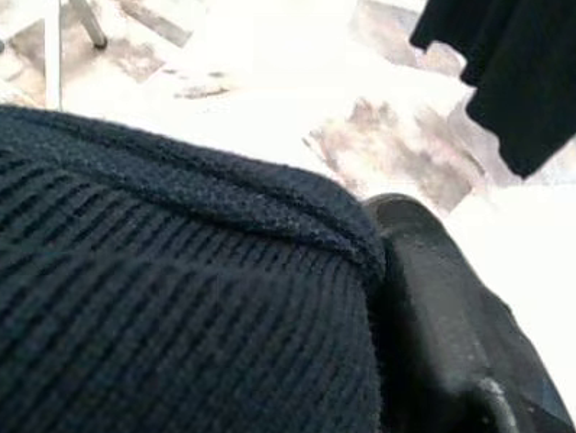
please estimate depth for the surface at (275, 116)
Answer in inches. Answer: 44.6 in
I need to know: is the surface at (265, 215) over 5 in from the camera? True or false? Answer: False
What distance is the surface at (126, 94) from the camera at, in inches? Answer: 43.7 in
